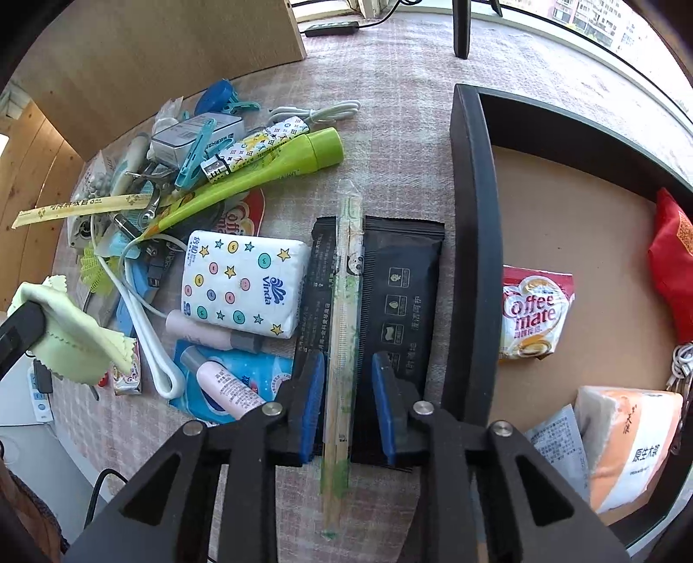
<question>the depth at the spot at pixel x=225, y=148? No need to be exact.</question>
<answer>about 17 centimeters</answer>
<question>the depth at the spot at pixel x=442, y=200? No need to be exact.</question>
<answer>about 16 centimeters</answer>
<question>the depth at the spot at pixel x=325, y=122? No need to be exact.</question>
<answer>about 18 centimeters</answer>
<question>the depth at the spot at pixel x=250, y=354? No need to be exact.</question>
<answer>about 16 centimeters</answer>
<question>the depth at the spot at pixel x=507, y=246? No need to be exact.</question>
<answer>about 14 centimeters</answer>
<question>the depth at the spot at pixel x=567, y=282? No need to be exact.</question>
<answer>about 12 centimeters</answer>
